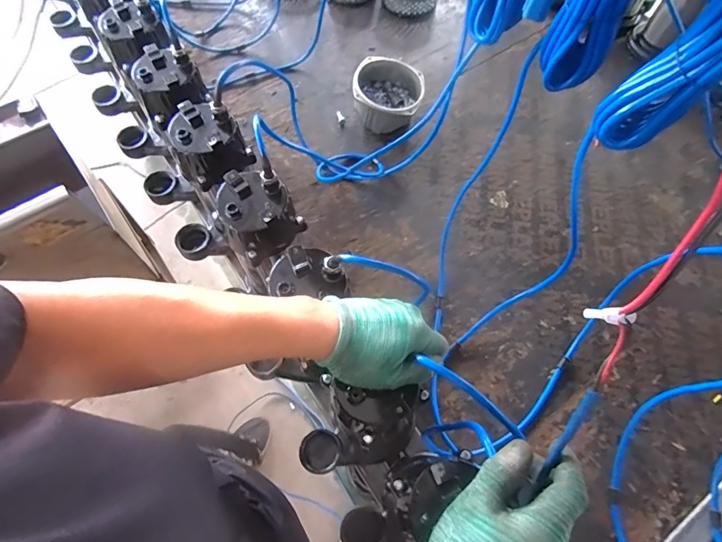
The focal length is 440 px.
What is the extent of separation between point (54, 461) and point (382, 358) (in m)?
0.238

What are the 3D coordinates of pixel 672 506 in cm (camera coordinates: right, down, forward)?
(42.4, 32.0, 59.4)

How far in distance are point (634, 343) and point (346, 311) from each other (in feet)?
1.808

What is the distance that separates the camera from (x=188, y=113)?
1.889 feet

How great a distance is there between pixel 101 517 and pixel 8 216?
2.048 ft

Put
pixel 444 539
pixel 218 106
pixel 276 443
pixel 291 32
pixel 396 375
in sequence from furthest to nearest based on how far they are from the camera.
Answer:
pixel 276 443, pixel 291 32, pixel 218 106, pixel 396 375, pixel 444 539

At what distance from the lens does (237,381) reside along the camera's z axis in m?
1.517

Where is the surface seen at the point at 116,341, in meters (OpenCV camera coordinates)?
(-0.186, 0.054, 0.332)

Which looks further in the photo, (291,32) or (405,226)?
(291,32)

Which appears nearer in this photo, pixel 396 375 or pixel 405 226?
pixel 396 375

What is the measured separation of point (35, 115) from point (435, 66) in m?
0.967

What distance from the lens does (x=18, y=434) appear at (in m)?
0.219

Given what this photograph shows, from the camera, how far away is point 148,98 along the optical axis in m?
0.618

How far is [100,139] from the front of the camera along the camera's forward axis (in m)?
1.853

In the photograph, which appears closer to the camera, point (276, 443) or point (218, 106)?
point (218, 106)

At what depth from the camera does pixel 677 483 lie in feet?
2.003

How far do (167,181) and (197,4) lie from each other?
555 millimetres

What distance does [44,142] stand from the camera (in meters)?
1.044

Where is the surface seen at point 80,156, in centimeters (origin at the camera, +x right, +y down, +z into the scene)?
(-119.6, -48.7, 186.6)

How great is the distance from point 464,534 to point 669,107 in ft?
1.276

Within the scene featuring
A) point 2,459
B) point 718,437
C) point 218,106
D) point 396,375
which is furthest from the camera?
point 718,437

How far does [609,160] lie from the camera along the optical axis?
0.845 metres

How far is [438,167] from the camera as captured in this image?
0.847 metres
